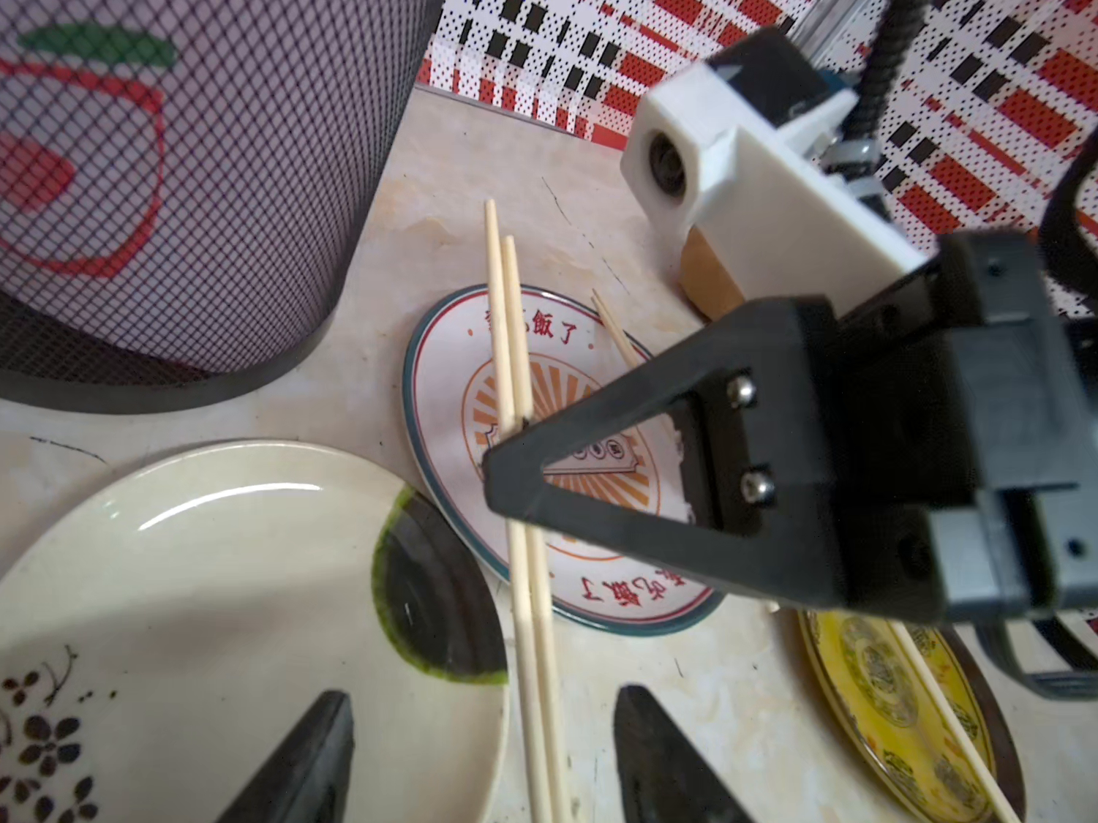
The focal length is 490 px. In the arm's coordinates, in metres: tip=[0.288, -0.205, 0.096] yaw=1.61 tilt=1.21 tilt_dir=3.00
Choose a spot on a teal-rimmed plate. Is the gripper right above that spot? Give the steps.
Teal-rimmed plate: at (441, 395)
Going straight down, the gripper lands at: (370, 777)
Gap right in the picture ≈ 0.012 m
Gap up in the picture ≈ 0.149 m
Picture right, in the arm's axes = (cos(yaw), sin(yaw)) = (cos(1.61), sin(1.61)) = (-0.039, 0.999)
Picture up, in the arm's axes = (-sin(yaw), cos(yaw)) = (-0.999, -0.039)
Move = gap right · picture right + gap up · picture up = 0.012 · (-0.039, 0.999) + 0.149 · (-0.999, -0.039) = (-0.149, 0.006) m
New position = tip + move = (0.288, -0.205) + (-0.149, 0.006) = (0.139, -0.199) m
Distance to move = √((-0.149)² + 0.006²) = 0.149 m
Lined up (within 0.02 m)? 0.149 ≥ 0.02, so no
